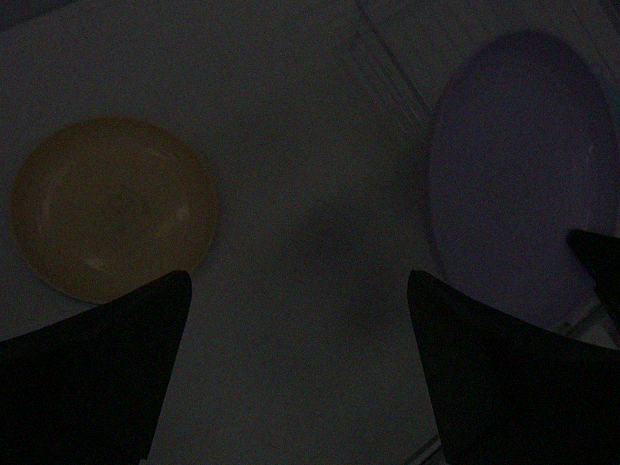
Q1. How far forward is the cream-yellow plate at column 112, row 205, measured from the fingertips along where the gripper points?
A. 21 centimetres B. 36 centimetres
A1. A

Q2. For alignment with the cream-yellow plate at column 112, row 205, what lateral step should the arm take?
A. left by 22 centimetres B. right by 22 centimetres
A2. A

